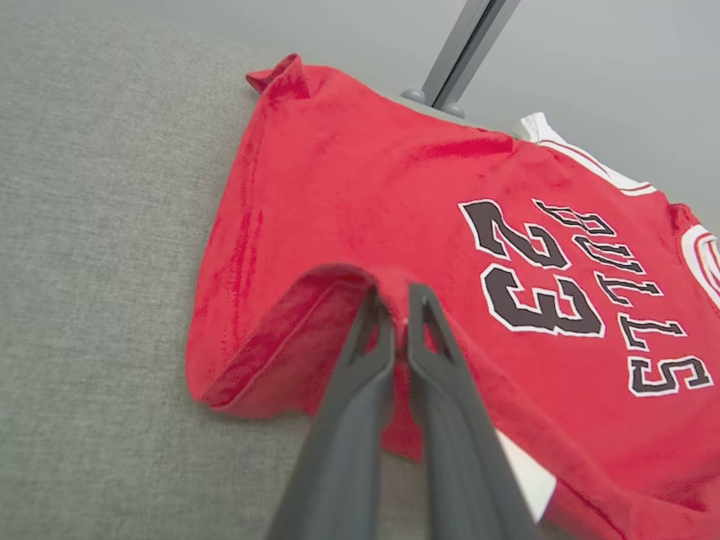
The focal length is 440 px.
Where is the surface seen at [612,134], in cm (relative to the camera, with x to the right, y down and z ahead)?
(43.7, -23.7, 70.8)

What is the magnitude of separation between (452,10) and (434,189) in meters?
0.425

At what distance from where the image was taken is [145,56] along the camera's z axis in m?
0.270

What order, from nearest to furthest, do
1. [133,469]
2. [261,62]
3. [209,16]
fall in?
1. [133,469]
2. [261,62]
3. [209,16]

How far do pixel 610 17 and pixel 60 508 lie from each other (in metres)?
0.739

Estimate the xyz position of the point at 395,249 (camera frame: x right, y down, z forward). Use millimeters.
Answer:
(19, -11, 225)

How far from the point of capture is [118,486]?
13.4 cm

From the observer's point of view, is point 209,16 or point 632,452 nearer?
point 632,452

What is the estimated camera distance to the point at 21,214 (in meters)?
0.176

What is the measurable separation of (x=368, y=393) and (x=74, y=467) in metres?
0.110

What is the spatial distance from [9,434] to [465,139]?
0.290m

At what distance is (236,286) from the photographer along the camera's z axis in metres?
0.177

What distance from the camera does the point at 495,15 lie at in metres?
0.572

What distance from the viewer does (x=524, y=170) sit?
0.328m

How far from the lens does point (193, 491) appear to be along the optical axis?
140 mm

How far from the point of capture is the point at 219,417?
154 millimetres

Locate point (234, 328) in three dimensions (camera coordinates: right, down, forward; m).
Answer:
(-0.045, 0.021, 0.165)

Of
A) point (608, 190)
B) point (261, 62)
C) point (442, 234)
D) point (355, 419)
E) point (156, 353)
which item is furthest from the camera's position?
point (608, 190)

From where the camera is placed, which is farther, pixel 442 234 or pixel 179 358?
pixel 442 234

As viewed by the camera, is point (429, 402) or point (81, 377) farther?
point (81, 377)

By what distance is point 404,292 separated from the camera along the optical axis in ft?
0.315

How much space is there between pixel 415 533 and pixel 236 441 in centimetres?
7.0

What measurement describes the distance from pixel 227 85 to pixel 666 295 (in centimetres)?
32.8
